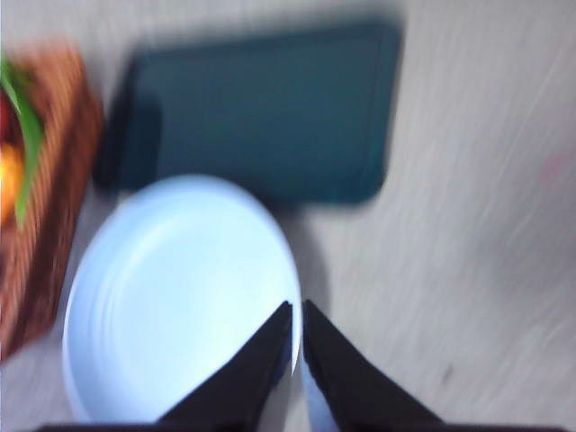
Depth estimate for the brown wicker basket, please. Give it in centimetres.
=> About 32.2 centimeters
